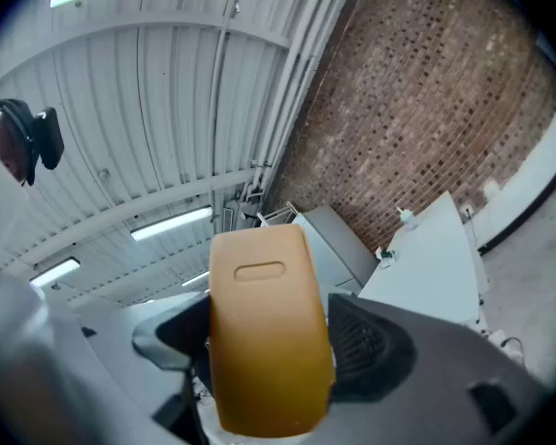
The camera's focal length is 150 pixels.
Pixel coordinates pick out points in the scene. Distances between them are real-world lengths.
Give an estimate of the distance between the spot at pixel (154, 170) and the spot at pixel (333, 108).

about 2.39 meters

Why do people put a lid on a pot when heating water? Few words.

It traps heat, boils faster

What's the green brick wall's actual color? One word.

Brown

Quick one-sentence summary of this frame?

A tilted indoor view of a smooth, rounded block-like item between dark gripper fingers, with a brick wall and a ribbed metal ceiling behind.

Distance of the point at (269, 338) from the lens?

about 0.07 meters

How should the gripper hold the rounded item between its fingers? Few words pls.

By its sides, gently but firmly

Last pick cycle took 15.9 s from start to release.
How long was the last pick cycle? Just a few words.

15.9 s

